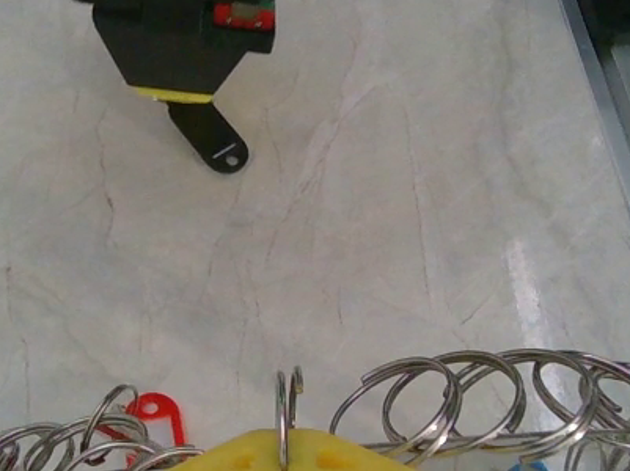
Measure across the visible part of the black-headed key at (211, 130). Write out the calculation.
Real size ≈ 2.0 cm
Opposite edges: (191, 146), (224, 120)
Apparent size = sqrt((224 - 191)^2 + (146 - 120)^2) = 42 px
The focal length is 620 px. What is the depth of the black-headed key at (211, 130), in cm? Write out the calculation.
Depth = focal length * real size / apparent size = 620 * 2.0 / 42 = 29.5 cm
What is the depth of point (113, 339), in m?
0.26
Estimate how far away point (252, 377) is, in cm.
24.9
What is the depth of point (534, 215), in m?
0.28
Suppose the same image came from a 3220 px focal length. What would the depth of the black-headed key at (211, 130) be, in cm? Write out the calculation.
Depth = focal length * real size / apparent size = 3220 * 2.0 / 42 = 153.3 cm
